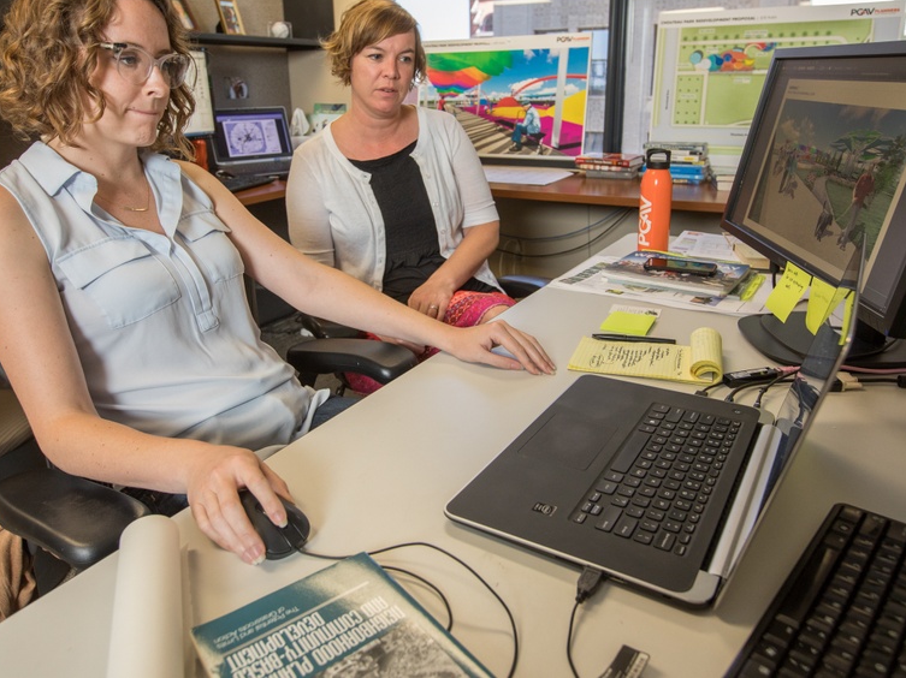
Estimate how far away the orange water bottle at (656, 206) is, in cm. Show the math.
Edges: (658, 147), (652, 251)
True span across the line of sight ≈ 23.7 cm
Span in the image = √((658 - 652)² + (251 - 147)²) = 104 px
Focal length ≈ 710 px
Depth = focal length × true span / span in the image = 710 × 23.7 / 104 = 161.8 cm
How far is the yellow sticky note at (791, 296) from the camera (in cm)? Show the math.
Edges: (802, 270), (775, 316)
True span across the line of sight ≈ 7.9 cm
Span in the image = √((802 - 775)² + (316 - 270)²) = 53 px
Depth = focal length × true span / span in the image = 710 × 7.9 / 53 = 105.8 cm
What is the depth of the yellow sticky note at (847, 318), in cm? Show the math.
Edges: (851, 291), (842, 346)
True span across the line of sight ≈ 4.7 cm
Span in the image = √((851 - 842)² + (346 - 291)²) = 56 px
Depth = focal length × true span / span in the image = 710 × 4.7 / 56 = 59.6 cm
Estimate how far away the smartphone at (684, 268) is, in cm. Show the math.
Edges: (644, 262), (717, 270)
True span across the line of sight ≈ 14.9 cm
Span in the image = √((717 - 644)² + (270 - 262)²) = 73 px
Depth = focal length × true span / span in the image = 710 × 14.9 / 73 = 144.9 cm
